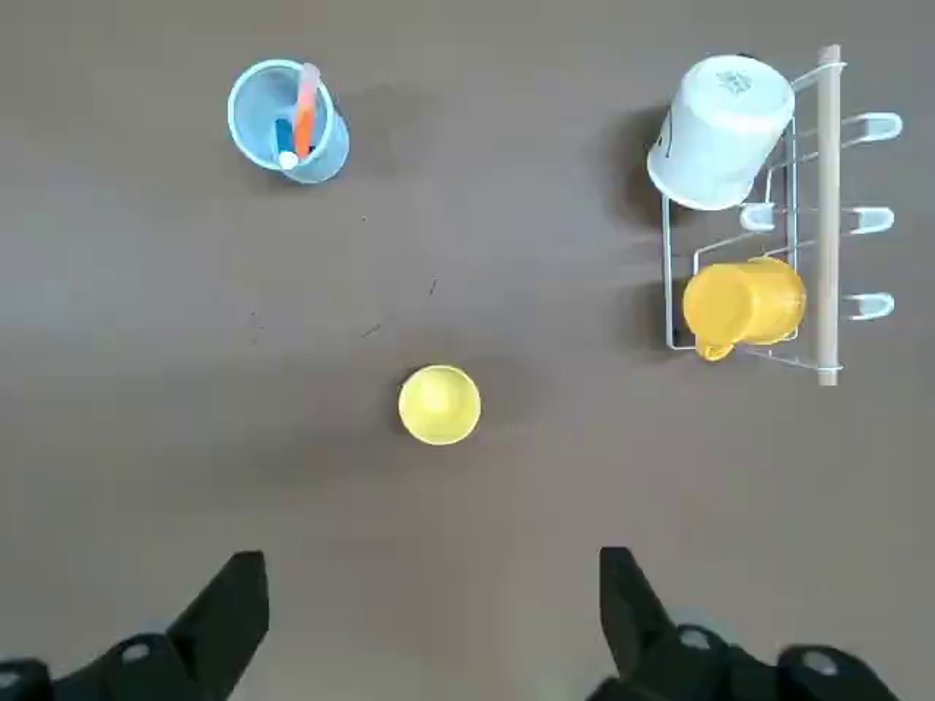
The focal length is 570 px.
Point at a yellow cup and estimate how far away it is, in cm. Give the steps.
Location: (735, 303)
Opposite edges: (687, 320), (803, 286)
Span in pixels = √((803 - 687)² + (320 - 286)²) = 121 px
Physical span ≈ 9.6 cm
Distance = focal length × physical span / span in pixels = 570 × 9.6 / 121 = 45.2 cm
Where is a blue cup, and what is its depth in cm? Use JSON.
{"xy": [265, 94], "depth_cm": 49.8}
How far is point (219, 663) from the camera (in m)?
0.114
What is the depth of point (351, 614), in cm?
65.1
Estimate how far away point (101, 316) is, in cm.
59.8
